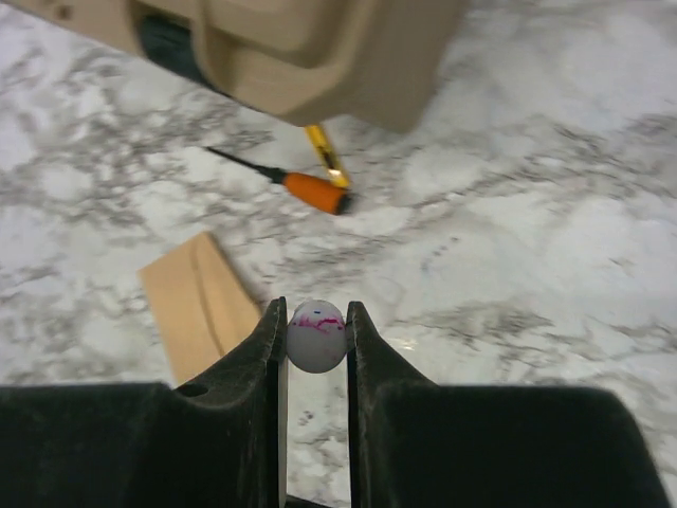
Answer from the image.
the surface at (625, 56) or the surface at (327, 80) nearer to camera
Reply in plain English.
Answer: The surface at (327, 80), by the look of it.
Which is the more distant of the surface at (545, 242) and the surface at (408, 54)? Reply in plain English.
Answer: That's the surface at (545, 242).
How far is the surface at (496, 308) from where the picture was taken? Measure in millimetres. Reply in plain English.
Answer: Its depth is about 346 mm.
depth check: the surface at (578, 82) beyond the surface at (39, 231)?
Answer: no
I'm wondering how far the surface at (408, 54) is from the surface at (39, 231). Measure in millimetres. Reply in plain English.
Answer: Straight line: 588 mm.
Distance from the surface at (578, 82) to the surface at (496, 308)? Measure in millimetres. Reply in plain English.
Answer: Somewhere around 186 mm.
